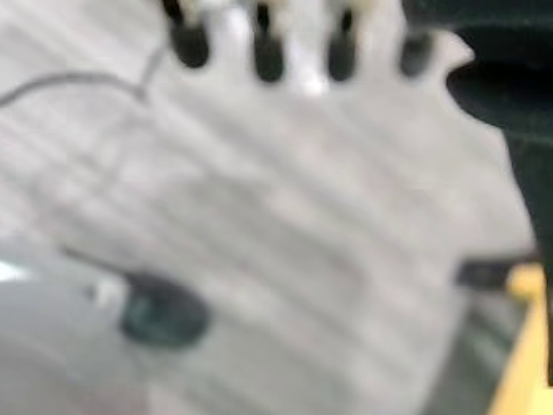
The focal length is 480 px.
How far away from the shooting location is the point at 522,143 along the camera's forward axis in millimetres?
70

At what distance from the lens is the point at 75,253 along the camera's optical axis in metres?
0.528

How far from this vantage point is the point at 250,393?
1.883 feet

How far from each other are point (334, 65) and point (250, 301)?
1.440ft

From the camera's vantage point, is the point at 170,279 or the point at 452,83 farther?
the point at 170,279

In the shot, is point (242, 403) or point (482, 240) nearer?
point (242, 403)

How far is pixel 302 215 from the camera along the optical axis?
622 millimetres

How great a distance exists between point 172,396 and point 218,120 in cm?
32.4

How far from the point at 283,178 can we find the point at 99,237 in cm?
23.2

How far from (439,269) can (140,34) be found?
1.661ft

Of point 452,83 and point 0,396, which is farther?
point 0,396

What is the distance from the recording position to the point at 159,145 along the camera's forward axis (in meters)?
0.572

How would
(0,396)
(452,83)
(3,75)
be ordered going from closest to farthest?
(452,83) < (0,396) < (3,75)

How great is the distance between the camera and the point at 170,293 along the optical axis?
1.827 feet

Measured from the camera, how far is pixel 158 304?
551mm

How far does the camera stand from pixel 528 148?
0.070 metres

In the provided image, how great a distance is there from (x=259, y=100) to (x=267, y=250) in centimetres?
19.4

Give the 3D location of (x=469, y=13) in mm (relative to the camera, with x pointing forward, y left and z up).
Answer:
(58, -24, 24)

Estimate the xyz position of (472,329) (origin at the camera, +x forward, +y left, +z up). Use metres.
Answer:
(0.683, -0.277, -0.170)

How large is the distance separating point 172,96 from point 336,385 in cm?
40.9

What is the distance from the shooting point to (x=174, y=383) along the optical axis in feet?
1.798

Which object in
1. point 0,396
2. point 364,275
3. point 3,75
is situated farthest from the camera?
point 364,275

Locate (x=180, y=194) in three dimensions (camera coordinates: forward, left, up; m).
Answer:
(0.574, 0.112, 0.016)
